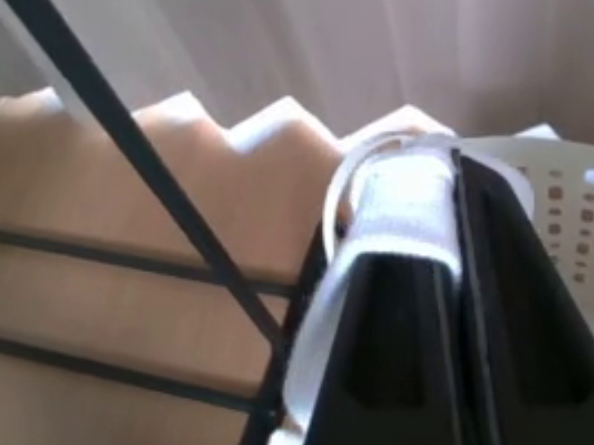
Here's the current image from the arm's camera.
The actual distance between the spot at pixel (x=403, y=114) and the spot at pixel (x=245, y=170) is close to 10.2 in.
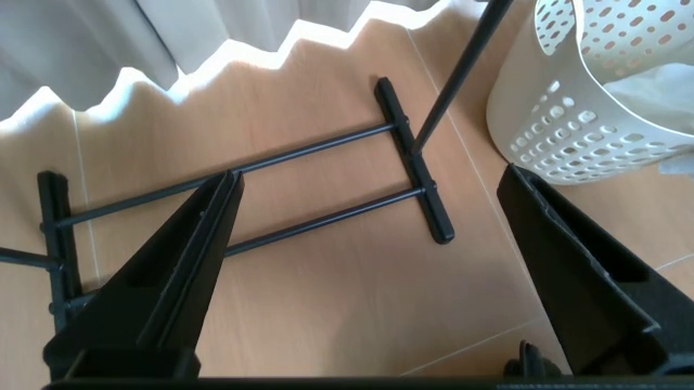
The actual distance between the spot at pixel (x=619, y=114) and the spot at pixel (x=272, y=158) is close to 23.7 in.
